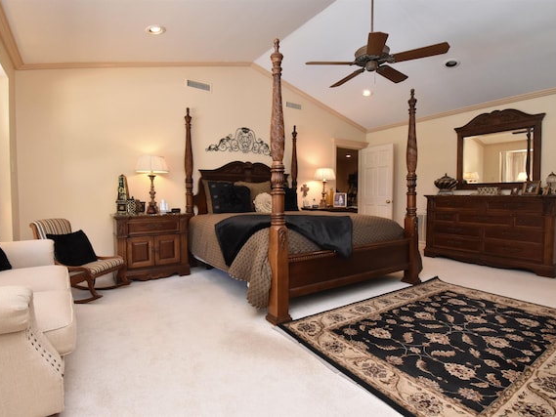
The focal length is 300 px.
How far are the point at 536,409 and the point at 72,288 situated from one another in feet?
13.3

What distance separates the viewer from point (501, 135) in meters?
4.85

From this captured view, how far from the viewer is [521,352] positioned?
2.10 meters

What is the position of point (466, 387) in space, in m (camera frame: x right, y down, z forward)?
(1.04, 0.99, 1.72)

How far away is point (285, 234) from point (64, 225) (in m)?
2.51

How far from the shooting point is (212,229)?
11.5 ft

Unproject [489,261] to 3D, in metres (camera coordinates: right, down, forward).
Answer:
(3.06, 0.77, 4.52)

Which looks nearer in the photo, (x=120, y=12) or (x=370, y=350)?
(x=370, y=350)

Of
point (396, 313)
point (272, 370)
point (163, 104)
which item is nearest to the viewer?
point (272, 370)

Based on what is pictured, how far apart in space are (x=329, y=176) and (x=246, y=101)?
201 cm

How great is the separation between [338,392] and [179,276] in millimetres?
2786

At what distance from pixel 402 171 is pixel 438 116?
1.20 m

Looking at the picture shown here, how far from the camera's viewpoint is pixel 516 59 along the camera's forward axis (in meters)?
3.91

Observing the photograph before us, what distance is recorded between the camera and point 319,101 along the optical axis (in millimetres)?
5831

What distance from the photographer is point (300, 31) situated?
13.1 ft

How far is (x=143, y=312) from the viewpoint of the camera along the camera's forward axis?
2736 mm

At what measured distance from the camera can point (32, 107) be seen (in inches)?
139

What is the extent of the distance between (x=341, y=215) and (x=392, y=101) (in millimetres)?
2938

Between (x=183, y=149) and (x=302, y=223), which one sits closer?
(x=302, y=223)

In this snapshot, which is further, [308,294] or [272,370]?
[308,294]

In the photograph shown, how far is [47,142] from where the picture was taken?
360cm

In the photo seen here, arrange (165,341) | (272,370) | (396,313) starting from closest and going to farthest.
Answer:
1. (272,370)
2. (165,341)
3. (396,313)

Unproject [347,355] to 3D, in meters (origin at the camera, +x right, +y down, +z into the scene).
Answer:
(0.45, 0.97, 2.02)
